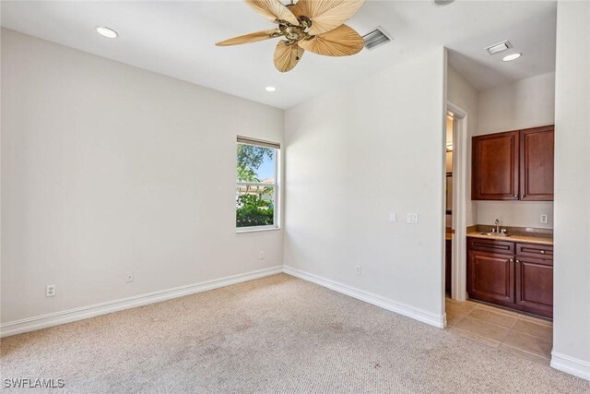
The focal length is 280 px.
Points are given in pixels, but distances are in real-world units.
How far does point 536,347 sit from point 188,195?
408cm

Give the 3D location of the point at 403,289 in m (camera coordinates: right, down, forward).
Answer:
(1.26, 1.07, 3.20)

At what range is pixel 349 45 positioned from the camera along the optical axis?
2.13 m

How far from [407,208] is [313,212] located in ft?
5.12

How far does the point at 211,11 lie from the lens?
231 centimetres

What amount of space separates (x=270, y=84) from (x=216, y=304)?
2.99 meters

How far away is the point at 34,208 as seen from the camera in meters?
2.73

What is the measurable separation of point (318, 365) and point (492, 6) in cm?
317

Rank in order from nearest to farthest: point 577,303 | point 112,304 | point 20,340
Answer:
1. point 577,303
2. point 20,340
3. point 112,304

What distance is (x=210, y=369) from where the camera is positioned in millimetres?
2152

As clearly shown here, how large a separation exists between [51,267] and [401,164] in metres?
3.92

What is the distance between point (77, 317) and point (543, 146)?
5564 mm

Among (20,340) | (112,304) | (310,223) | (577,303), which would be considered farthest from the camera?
(310,223)

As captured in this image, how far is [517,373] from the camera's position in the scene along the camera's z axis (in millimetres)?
2111

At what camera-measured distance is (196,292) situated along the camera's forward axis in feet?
12.6

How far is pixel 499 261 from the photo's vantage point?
3.35 metres

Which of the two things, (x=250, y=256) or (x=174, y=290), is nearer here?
(x=174, y=290)

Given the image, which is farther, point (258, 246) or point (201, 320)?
point (258, 246)

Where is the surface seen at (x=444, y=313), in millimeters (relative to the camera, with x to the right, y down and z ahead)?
(1576, 1222, 2900)

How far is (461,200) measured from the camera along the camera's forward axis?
141 inches

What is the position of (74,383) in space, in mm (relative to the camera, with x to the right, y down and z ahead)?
(-1585, 1337, 1979)

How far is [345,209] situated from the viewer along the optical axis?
3863 millimetres

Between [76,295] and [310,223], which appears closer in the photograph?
[76,295]
